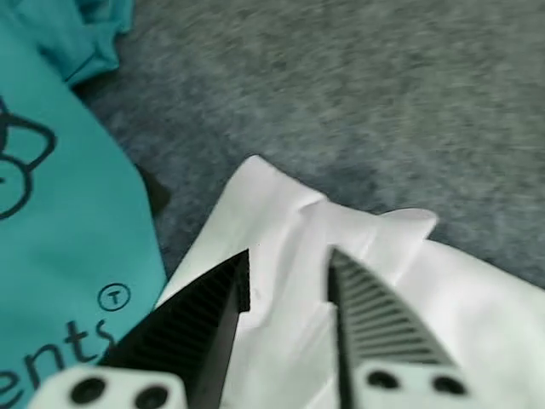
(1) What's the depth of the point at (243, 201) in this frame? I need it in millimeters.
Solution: Roughly 169 mm
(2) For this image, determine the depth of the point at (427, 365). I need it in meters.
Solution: Roughly 0.078 m
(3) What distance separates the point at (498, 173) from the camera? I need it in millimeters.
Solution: Roughly 185 mm
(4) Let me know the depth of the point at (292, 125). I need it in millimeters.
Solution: Roughly 180 mm
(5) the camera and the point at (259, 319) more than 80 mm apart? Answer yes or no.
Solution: Yes
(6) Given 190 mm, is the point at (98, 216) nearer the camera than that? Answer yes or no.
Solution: Yes
